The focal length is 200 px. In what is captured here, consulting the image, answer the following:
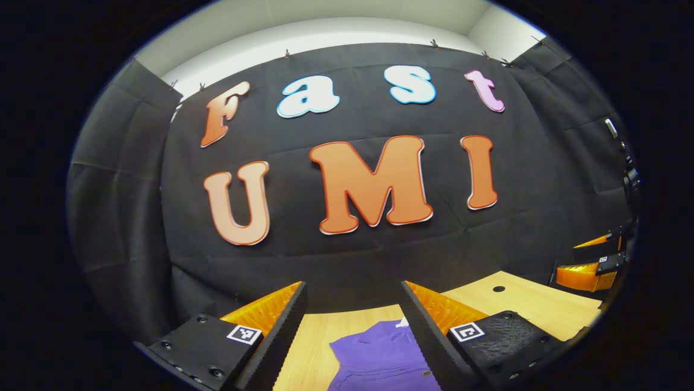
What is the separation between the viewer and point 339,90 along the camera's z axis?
2.151ft

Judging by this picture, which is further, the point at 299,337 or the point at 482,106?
the point at 482,106

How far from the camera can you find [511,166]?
62.9 cm

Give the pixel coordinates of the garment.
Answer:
[382,369]

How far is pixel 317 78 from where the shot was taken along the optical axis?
26.15 inches

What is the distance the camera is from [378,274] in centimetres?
64.3

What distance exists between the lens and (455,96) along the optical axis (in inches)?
24.95

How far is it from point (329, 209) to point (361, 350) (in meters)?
0.523

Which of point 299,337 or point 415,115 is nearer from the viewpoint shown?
point 299,337

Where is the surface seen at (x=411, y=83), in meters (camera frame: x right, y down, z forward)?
(0.261, -0.533, 0.642)

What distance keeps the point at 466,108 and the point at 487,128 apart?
13.5 cm

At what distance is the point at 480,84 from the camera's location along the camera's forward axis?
643mm

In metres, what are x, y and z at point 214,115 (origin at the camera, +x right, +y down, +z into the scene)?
(-0.653, -0.461, 0.701)

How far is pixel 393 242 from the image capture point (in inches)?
25.06

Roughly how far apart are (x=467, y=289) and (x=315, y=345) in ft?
2.180

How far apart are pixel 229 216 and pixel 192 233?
267 millimetres

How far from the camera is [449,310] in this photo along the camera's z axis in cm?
7.6
